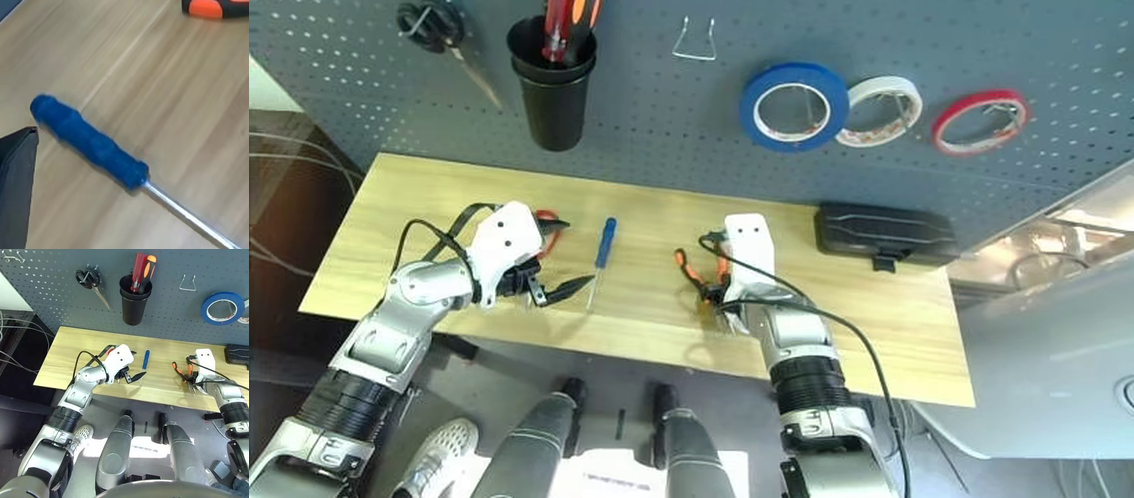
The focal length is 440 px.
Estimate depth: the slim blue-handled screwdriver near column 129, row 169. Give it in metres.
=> Approximately 0.251 metres
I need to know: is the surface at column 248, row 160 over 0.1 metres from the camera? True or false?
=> True
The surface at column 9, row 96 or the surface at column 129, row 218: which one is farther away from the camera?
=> The surface at column 9, row 96
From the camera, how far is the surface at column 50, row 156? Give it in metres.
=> Approximately 0.283 metres
